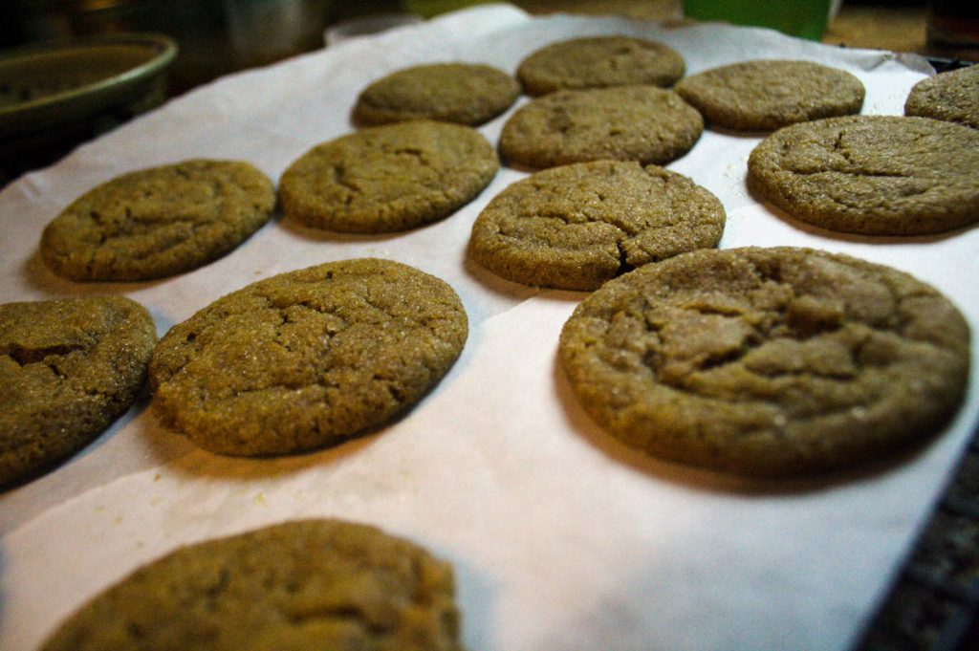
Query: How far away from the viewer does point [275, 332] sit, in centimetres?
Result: Maybe 19 centimetres.
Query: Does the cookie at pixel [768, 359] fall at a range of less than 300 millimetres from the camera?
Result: yes
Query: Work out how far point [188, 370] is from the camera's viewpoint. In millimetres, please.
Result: The depth is 184 millimetres.
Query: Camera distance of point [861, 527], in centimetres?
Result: That's 14 centimetres.
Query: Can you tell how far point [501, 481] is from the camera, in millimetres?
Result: That's 156 millimetres.
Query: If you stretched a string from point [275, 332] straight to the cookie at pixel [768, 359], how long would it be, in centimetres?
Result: About 10 centimetres, straight-line.
